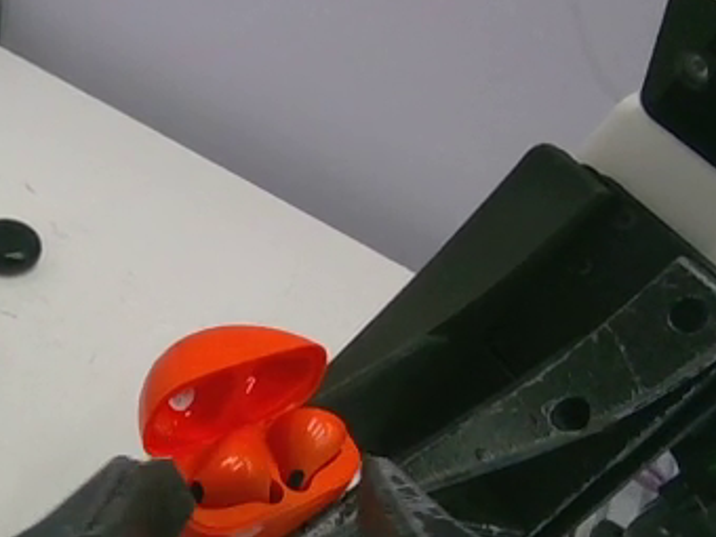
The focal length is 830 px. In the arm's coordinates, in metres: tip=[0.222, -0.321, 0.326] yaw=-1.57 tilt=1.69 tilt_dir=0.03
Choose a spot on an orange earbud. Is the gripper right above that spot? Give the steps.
Orange earbud: pixel (306, 436)
Spot straight below the gripper: (238, 513)
Offset right in the image: about 0.012 m
Offset up in the image: about 0.018 m
Image right, in the arm's axes = (cos(yaw), sin(yaw)) = (cos(-1.57), sin(-1.57)) = (0.001, -1.000)
Image up, in the arm's axes = (-sin(yaw), cos(yaw)) = (1.000, 0.001)
Move = offset right * image right + offset up * image up = 0.012 * (0.001, -1.000) + 0.018 * (1.000, 0.001) = (0.018, -0.012) m
New position = tip + move = (0.222, -0.321) + (0.018, -0.012) = (0.240, -0.333) m
Distance to move = sqrt(0.018^2 + (-0.012)^2) = 0.022 m
Lined up (within 0.02 m)? 0.022 >= 0.02, so no
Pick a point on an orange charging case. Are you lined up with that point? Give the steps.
Orange charging case: pixel (226, 390)
Spot straight below the gripper: (238, 513)
Offset right in the image: about -0.005 m
Offset up in the image: about 0.022 m
Image right, in the arm's axes = (cos(yaw), sin(yaw)) = (cos(-1.57), sin(-1.57)) = (0.001, -1.000)
Image up, in the arm's axes = (-sin(yaw), cos(yaw)) = (1.000, 0.001)
Move = offset right * image right + offset up * image up = -0.005 * (0.001, -1.000) + 0.022 * (1.000, 0.001) = (0.022, 0.005) m
New position = tip + move = (0.222, -0.321) + (0.022, 0.005) = (0.244, -0.316) m
Distance to move = sqrt(0.022^2 + 0.005^2) = 0.023 m
Lined up (within 0.02 m)? 0.023 >= 0.02, so no
